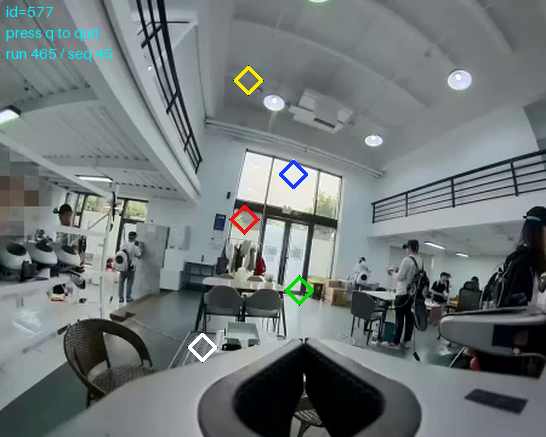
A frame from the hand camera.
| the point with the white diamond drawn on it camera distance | 84 cm |
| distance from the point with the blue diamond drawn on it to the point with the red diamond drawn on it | 228 cm |
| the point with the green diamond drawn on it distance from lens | 549 cm |
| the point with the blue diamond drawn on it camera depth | 629 cm |
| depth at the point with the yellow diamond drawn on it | 471 cm |
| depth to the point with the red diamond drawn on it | 563 cm |
